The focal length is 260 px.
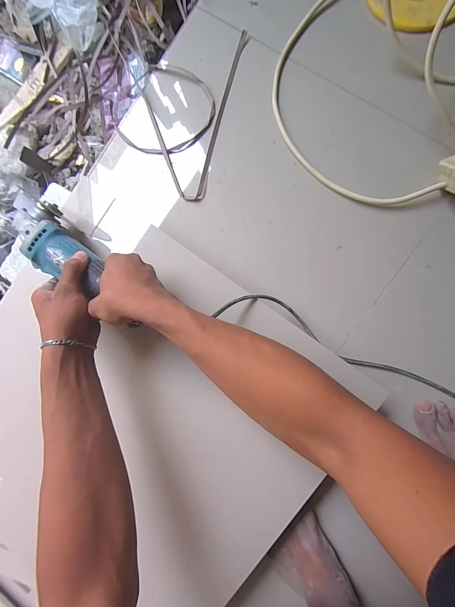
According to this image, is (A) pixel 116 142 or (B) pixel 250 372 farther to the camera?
(A) pixel 116 142

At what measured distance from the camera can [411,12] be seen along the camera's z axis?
0.452 meters

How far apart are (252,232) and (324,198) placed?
0.452ft

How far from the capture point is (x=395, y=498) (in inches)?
6.81

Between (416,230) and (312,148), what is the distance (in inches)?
9.09

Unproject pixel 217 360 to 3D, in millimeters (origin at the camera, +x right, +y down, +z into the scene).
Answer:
(-10, 59, 273)

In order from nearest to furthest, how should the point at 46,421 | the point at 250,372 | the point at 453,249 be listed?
1. the point at 250,372
2. the point at 46,421
3. the point at 453,249

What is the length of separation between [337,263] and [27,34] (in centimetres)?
85.9

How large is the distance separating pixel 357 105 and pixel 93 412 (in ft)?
2.059

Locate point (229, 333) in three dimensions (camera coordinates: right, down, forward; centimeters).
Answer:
(0.3, 3.2, 28.1)

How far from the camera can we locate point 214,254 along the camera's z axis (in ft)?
1.631

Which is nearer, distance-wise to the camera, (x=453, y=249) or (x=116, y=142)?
(x=453, y=249)

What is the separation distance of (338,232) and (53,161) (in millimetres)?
659

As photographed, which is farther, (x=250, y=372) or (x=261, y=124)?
(x=261, y=124)

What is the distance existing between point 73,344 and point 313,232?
41.6cm

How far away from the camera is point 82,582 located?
248mm

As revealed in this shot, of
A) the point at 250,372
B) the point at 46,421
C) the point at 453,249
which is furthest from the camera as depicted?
the point at 453,249

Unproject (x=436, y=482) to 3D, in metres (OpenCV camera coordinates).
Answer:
(0.133, 0.114, 0.168)

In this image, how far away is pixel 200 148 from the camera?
1.659 feet

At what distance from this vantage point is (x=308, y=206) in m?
0.471

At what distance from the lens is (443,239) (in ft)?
1.483

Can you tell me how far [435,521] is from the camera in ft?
0.505

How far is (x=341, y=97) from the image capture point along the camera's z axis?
46.1 centimetres
